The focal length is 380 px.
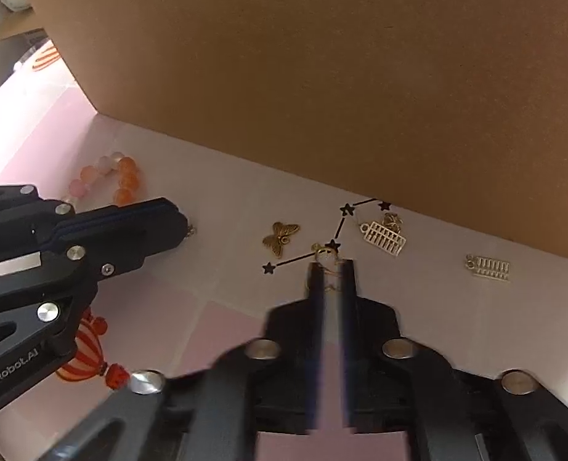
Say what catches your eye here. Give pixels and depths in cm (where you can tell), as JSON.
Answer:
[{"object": "box", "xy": [417, 74]}, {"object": "small comb-like charm", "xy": [488, 268], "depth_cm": 14.5}, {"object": "butterfly", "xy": [280, 239], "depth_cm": 17.0}, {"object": "open gold loop charm", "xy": [325, 256], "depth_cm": 16.3}, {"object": "grid-shaped charm", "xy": [385, 237], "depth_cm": 16.1}]

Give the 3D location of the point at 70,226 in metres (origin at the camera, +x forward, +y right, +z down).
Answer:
(0.126, -0.079, 0.001)

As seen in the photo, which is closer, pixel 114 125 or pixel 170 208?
pixel 170 208

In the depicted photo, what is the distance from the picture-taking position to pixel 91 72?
0.628 ft

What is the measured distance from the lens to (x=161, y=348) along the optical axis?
15.8 cm

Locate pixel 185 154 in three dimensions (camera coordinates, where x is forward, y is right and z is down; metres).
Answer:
(0.207, -0.056, -0.041)

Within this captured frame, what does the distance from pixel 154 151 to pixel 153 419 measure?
0.566ft

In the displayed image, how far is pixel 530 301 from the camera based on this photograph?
0.135 metres

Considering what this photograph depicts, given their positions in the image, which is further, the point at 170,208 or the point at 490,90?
the point at 170,208

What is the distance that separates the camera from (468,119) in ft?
0.333

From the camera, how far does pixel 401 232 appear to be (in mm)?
161

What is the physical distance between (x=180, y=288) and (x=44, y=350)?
7.2cm

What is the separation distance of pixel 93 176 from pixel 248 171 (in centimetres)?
10.2

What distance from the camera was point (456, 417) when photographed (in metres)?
0.064

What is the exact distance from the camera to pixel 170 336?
160mm

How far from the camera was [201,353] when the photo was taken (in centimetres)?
15.3

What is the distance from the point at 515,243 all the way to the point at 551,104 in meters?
0.084

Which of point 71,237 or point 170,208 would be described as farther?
point 170,208
